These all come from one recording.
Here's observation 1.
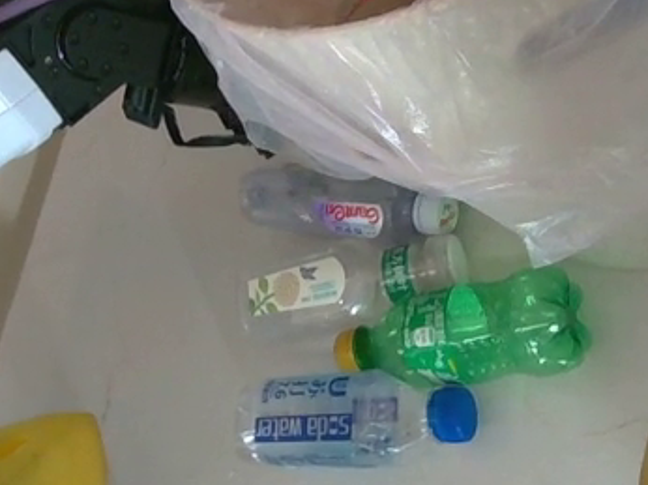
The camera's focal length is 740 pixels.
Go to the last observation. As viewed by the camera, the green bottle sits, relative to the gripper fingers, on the right.
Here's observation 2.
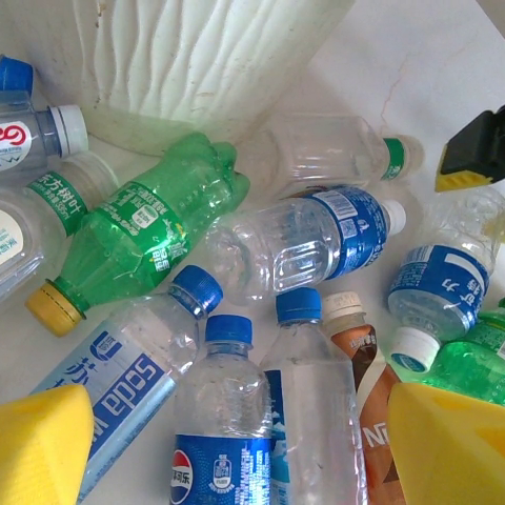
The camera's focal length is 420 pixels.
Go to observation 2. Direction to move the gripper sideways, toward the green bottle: left.
